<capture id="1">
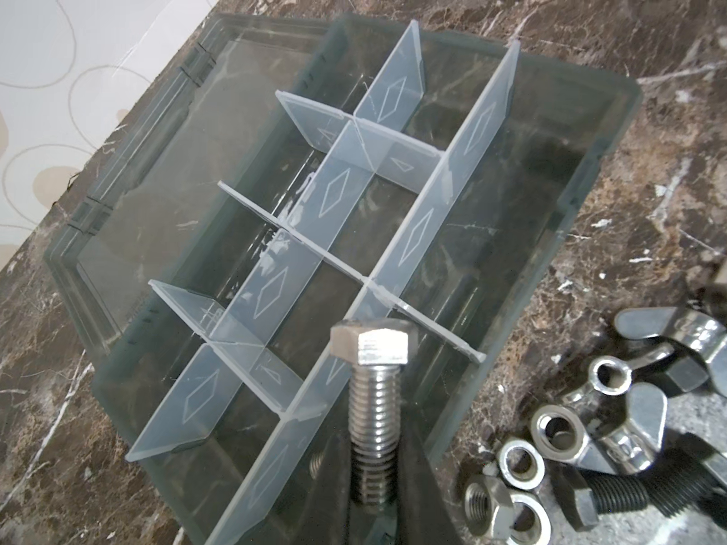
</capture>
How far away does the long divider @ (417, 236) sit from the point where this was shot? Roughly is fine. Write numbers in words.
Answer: seven inches
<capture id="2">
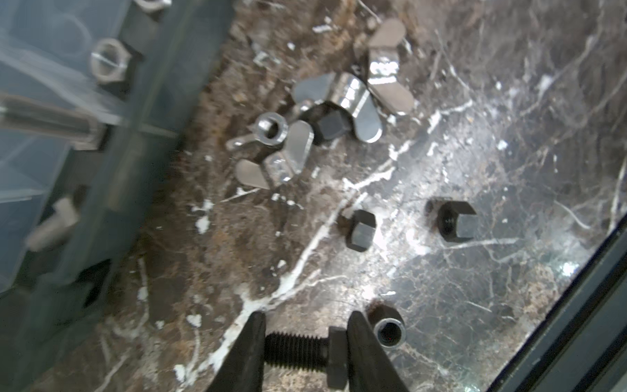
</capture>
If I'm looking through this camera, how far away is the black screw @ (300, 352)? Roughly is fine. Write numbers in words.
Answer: three inches
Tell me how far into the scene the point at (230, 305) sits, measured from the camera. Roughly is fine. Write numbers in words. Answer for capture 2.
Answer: six inches
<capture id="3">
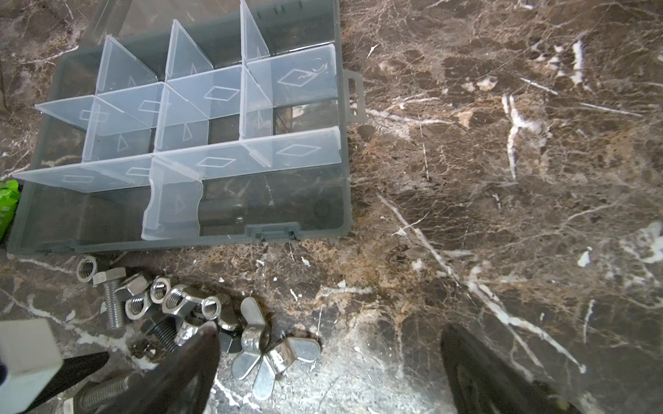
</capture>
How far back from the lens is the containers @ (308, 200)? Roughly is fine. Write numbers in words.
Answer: eight inches
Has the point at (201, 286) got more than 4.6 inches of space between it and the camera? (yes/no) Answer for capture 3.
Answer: yes
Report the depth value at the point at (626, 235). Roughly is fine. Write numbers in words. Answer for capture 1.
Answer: seven inches
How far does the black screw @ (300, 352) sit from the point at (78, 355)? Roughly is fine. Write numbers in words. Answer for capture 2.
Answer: seven inches
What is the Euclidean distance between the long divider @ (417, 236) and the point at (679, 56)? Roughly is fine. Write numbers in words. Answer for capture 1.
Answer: eight inches
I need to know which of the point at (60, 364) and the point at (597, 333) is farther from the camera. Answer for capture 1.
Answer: the point at (60, 364)
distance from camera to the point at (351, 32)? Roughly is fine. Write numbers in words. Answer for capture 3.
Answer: ten inches
